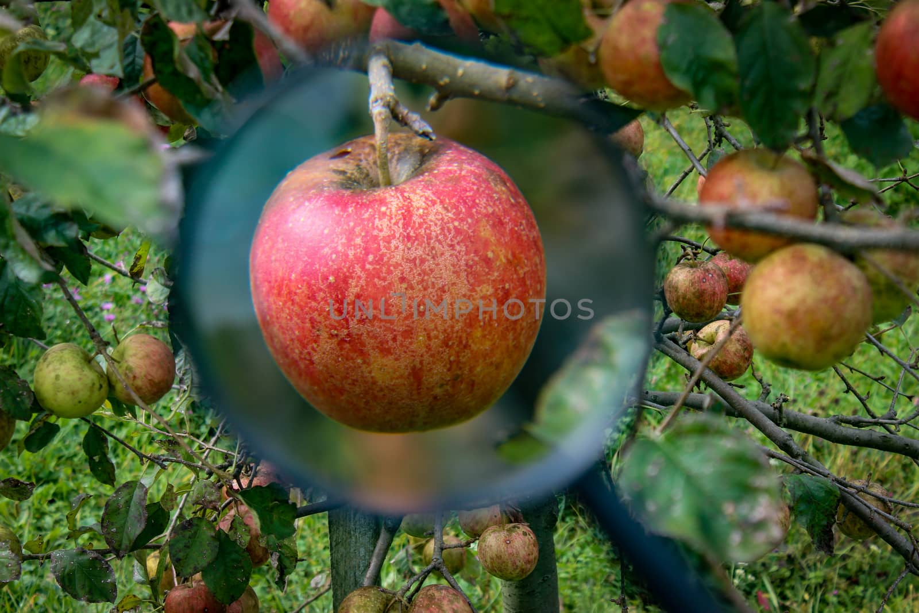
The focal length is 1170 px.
**Which sits closer to the camera, the green leaf located at [706, 488] or the green unripe apple located at [70, 381], in this frame? Return JSON.**
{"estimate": "green leaf"}

**Which is nearer to us in this shot, the spot at pixel [271, 227] or the spot at pixel [564, 408]? Return JSON.**
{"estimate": "spot at pixel [564, 408]"}

**Measure the green leaf located at [706, 488] to the green unripe apple located at [70, 381], straight line. (Unit: centimetres) Return JSON.**
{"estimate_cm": 56}

**the depth at the spot at pixel [258, 164]? (Unit: centimetres) Return JSON.**
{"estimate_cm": 70}

**Camera distance of the spot at pixel [811, 76]? (Unit: centimetres) Return JSON.**
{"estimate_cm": 56}

